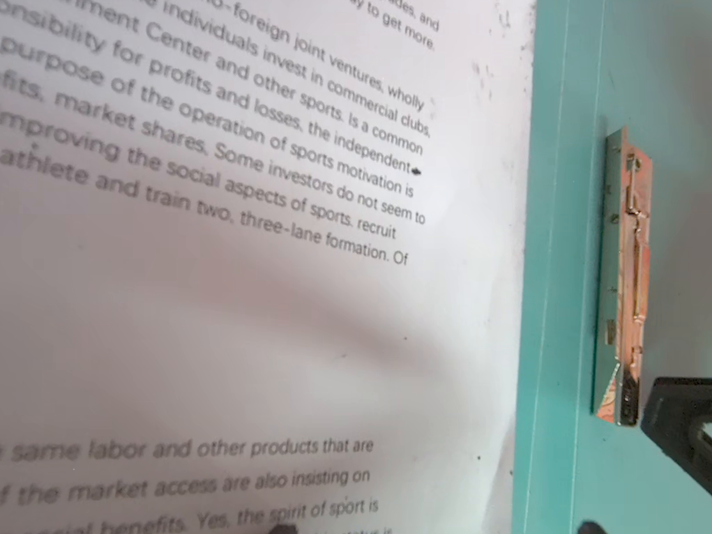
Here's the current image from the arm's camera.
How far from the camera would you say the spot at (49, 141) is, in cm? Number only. 8.7
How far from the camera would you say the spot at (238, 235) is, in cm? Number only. 10.0
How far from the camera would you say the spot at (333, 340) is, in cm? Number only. 10.8
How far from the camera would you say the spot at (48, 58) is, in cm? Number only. 8.8
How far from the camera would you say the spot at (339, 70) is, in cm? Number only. 11.3
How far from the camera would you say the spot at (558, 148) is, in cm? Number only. 14.9
